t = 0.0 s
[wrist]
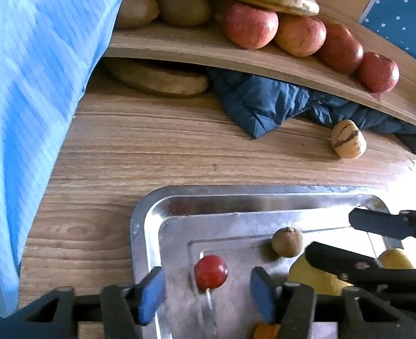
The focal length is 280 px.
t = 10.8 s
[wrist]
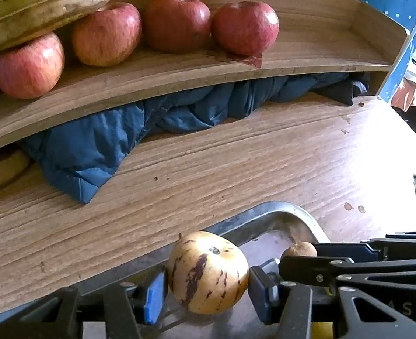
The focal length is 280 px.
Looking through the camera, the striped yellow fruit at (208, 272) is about 13.1 centimeters away.
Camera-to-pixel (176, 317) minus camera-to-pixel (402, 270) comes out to 7.1 centimeters.
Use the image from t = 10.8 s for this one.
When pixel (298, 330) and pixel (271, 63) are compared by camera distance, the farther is pixel (271, 63).
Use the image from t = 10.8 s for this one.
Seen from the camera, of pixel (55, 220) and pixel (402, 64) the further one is pixel (402, 64).
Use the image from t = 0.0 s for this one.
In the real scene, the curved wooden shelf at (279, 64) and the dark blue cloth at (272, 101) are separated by 4.6 centimeters, point to point.
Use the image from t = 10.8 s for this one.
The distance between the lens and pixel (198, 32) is 23.6 centimeters.
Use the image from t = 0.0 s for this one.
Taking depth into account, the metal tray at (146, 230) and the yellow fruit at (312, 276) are 12.4 centimeters apart.
